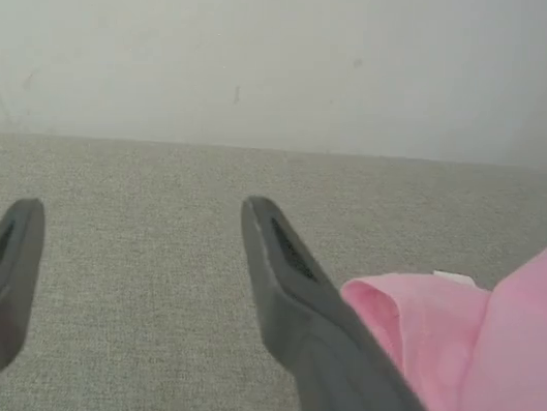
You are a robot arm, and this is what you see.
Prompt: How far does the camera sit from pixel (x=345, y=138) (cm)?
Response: Approximately 62.3 centimetres

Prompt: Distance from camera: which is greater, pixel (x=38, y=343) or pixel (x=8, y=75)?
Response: Pixel (x=8, y=75)

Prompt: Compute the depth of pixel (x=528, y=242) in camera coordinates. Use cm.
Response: Approximately 37.4 centimetres

